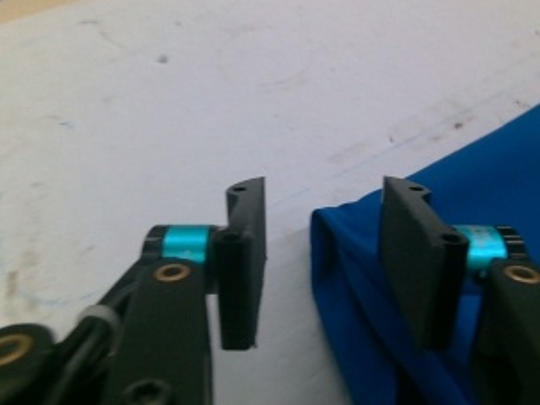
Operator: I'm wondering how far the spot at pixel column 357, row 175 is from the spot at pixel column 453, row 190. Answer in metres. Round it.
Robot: 0.04 m
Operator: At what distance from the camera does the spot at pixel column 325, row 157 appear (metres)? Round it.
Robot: 0.16 m
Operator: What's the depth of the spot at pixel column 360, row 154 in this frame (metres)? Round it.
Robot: 0.16 m
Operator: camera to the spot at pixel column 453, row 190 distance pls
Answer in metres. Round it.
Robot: 0.13 m
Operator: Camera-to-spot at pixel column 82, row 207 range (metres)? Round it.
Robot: 0.16 m
